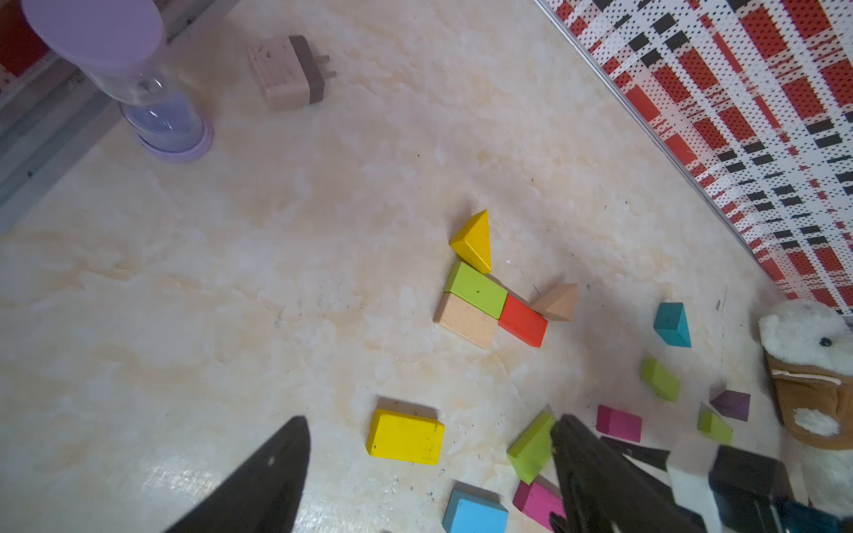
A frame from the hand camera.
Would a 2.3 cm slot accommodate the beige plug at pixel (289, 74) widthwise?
Nope
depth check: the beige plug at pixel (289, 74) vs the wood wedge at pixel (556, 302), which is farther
The wood wedge
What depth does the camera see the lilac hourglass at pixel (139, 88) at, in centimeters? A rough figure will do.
~15 cm
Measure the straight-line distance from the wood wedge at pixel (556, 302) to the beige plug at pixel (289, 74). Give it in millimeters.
~306 mm
